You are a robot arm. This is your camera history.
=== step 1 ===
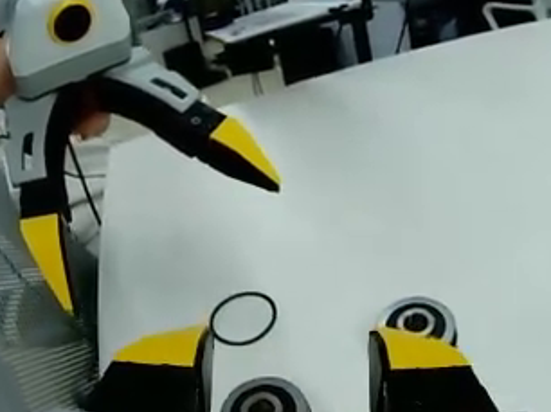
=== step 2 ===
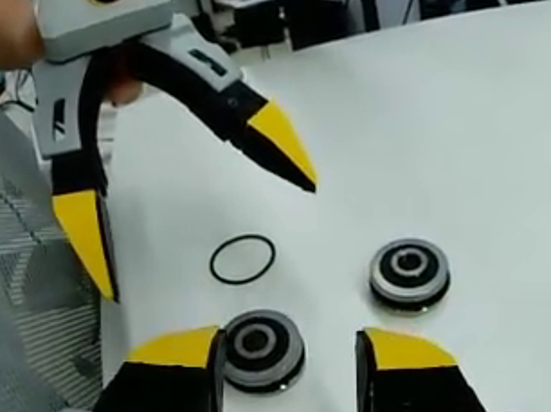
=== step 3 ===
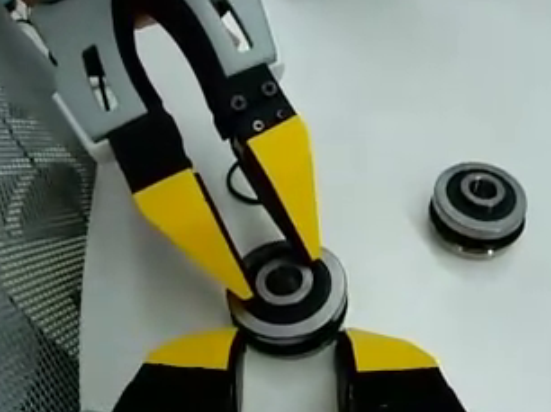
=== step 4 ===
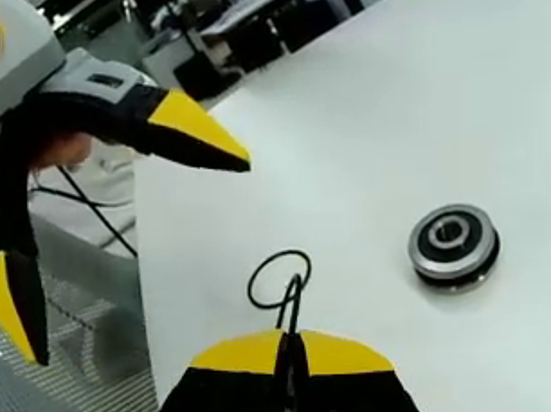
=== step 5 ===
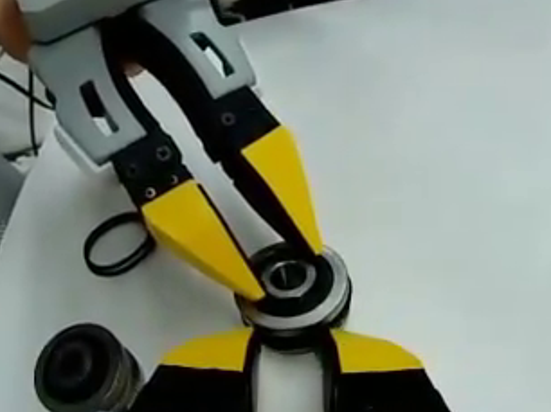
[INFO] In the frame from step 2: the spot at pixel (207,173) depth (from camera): 342mm
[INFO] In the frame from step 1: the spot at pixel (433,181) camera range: 312mm
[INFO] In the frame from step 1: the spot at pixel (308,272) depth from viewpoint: 257mm
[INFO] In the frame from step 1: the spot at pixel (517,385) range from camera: 148mm
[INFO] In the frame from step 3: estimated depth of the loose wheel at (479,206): 134mm
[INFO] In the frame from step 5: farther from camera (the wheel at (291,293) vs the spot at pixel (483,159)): The spot at pixel (483,159)
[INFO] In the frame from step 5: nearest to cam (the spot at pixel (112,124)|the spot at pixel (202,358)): The spot at pixel (202,358)
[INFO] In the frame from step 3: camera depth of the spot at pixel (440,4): 377mm
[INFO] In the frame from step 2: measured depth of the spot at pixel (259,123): 186mm
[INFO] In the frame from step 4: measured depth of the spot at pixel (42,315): 135mm
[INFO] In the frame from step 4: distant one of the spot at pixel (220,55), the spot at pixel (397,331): The spot at pixel (220,55)
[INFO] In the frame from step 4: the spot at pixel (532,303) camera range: 132mm
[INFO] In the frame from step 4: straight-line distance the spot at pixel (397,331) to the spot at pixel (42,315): 154mm
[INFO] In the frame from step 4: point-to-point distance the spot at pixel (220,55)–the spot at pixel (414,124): 3597mm
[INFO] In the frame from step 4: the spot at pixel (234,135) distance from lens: 452mm
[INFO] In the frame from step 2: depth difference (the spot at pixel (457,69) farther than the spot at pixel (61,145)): 275mm
